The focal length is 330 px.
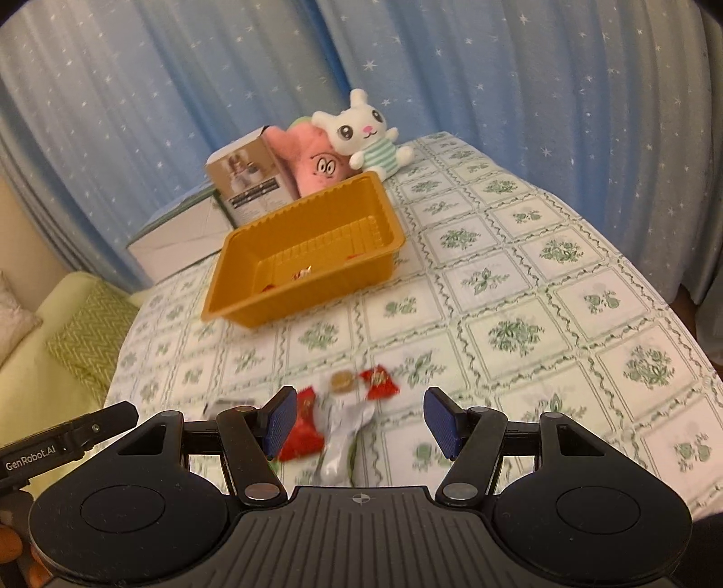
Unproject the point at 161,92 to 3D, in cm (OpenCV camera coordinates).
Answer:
(-58.4, -64.5, 70.4)

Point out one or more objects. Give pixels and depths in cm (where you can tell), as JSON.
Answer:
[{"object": "round biscuit", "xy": [342, 381], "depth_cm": 32.1}, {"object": "orange tray", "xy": [316, 226], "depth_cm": 52.9}, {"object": "red packet", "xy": [301, 425]}]

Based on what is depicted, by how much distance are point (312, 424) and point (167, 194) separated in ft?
3.45

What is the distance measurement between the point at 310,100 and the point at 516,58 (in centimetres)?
52.0

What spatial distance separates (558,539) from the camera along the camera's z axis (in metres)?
0.04

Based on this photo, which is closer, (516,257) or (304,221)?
(516,257)

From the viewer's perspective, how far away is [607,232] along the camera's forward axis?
911 mm

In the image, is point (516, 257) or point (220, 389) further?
point (220, 389)

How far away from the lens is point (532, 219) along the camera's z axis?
15.48 inches

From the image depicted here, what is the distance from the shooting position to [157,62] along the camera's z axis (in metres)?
0.64

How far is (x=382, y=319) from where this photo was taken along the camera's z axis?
371 mm

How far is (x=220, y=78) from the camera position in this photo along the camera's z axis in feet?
2.24

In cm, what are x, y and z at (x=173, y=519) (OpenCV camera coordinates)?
(-3.3, 3.6, 4.4)

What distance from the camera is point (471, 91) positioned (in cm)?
68.1

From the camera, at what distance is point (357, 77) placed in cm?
64.2

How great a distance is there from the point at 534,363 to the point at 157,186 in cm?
118.9

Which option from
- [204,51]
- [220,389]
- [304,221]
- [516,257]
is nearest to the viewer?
[516,257]

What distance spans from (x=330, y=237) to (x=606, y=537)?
52.2cm
